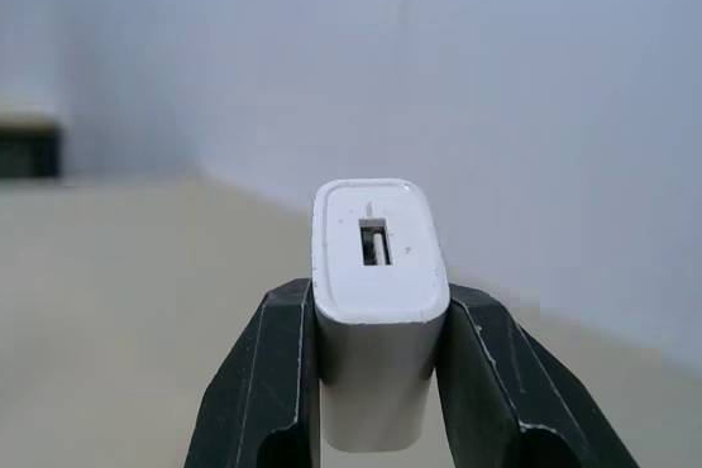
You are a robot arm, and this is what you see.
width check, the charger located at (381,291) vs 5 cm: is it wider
Nope
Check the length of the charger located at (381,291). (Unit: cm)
6
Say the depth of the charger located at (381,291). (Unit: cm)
8
